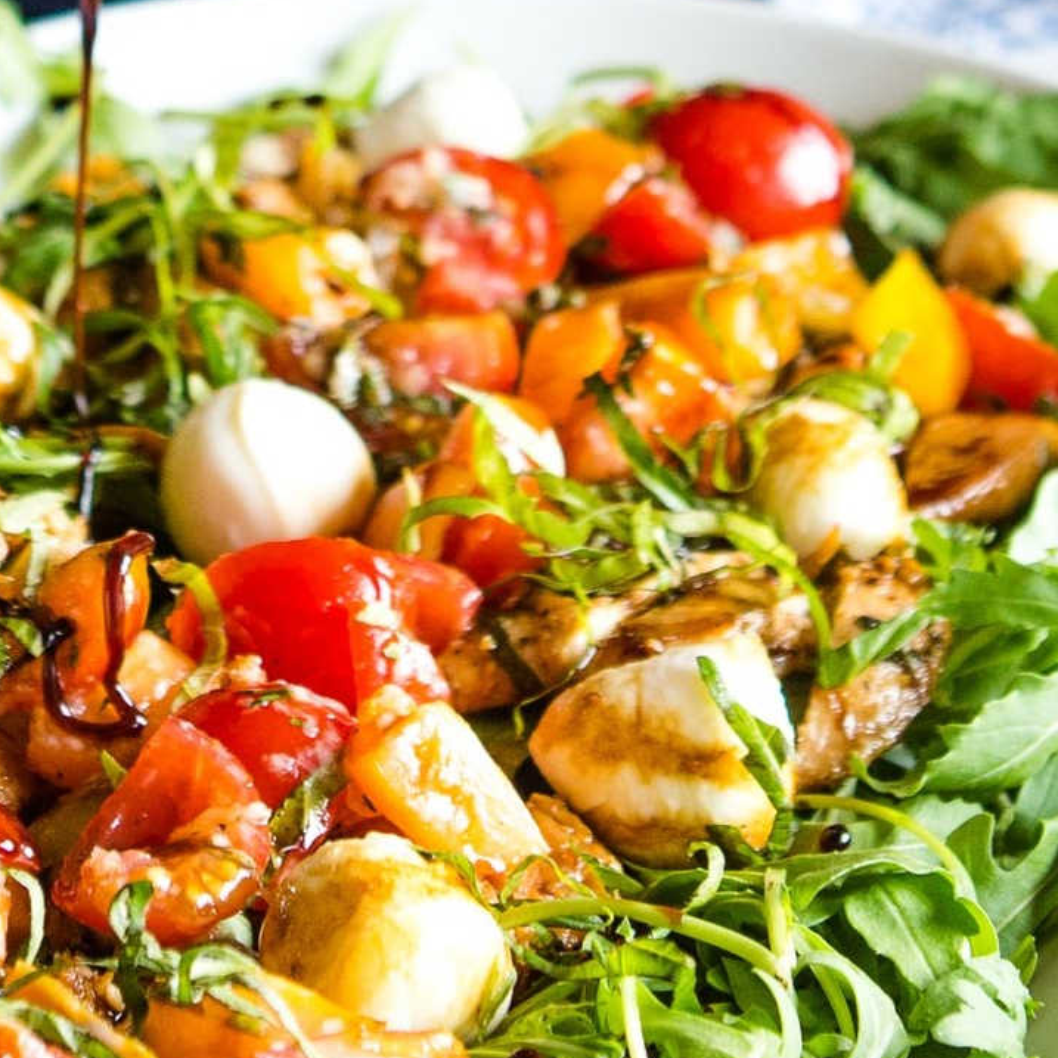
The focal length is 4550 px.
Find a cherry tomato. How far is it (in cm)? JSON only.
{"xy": [338, 614], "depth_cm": 51.3}
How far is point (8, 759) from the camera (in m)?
0.50
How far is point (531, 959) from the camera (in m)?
0.47
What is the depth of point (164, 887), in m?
0.46
